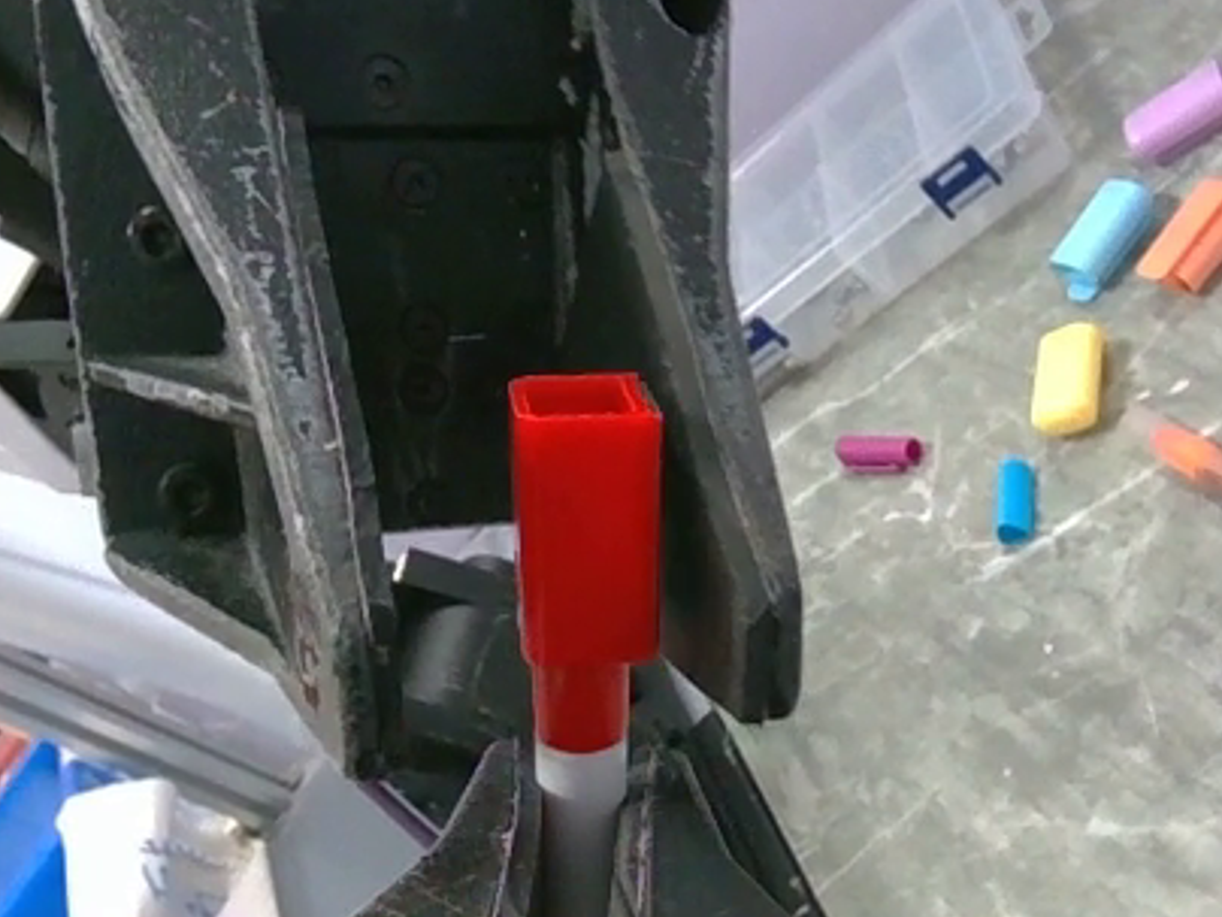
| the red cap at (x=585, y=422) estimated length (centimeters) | 3.3 |
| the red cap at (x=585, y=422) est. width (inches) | 0.5 |
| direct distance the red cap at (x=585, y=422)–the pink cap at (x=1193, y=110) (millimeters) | 467 |
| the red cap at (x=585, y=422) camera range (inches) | 4.2 |
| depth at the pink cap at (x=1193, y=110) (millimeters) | 489 |
